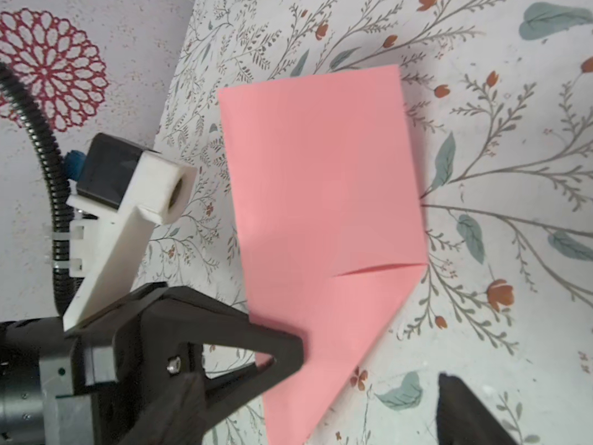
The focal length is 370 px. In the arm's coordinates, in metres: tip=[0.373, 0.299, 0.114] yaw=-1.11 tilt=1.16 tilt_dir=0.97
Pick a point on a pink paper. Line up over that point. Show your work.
Pink paper: pixel (324, 190)
Spot straight below the gripper: (492, 389)
Gap right in the image ≈ -0.049 m
Gap up in the image ≈ 0.088 m
Image right, in the arm's axes = (cos(yaw), sin(yaw)) = (cos(-1.11), sin(-1.11)) = (0.445, -0.896)
Image up, in the arm's axes = (-sin(yaw), cos(yaw)) = (0.896, 0.445)
Move = gap right × image right + gap up × image up = -0.049 × (0.445, -0.896) + 0.088 × (0.896, 0.445) = (0.057, 0.083) m
Target = tip + move = (0.373, 0.299) + (0.057, 0.083) = (0.430, 0.382) m
Length of the move = √(0.057² + 0.083²) = 0.101 m
Lined up before the move (within 0.02 m)? 0.101 ≥ 0.02, so no
